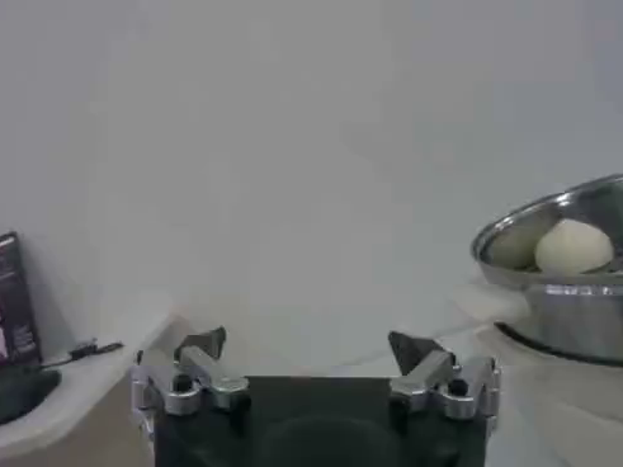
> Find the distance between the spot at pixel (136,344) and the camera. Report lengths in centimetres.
65.9 cm
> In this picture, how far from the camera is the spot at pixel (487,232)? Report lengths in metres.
0.503 m
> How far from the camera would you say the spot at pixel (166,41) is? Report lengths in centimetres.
71.4 cm
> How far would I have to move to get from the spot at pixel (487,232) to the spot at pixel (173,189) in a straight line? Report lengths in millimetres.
529 mm
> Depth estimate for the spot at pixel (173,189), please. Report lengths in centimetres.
75.3 cm
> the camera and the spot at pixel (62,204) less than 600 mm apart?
No
